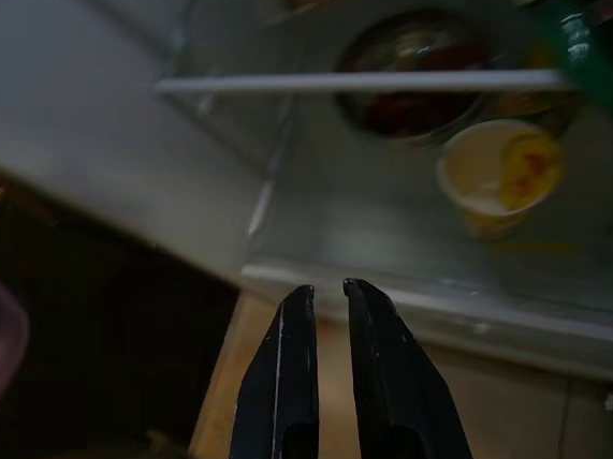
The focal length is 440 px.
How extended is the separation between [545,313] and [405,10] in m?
0.358

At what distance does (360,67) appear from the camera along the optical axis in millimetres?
488

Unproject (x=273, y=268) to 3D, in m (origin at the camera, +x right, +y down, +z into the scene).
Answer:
(-0.044, 0.049, 0.545)

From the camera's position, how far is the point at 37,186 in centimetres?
29.0

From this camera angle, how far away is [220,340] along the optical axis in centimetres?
88.1

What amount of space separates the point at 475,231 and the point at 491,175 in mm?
73

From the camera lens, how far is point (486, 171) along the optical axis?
1.326 ft

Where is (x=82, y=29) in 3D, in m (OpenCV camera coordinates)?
(-0.161, -0.144, 0.295)

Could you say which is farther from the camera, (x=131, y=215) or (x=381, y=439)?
(x=131, y=215)

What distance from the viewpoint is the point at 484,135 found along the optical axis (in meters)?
0.386

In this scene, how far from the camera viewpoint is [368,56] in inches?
19.22

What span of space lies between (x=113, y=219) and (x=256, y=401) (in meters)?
0.318

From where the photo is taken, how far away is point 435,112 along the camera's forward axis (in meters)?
0.464

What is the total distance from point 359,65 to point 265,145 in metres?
0.144

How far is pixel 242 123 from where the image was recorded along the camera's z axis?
1.561 ft

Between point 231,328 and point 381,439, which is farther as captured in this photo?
point 231,328

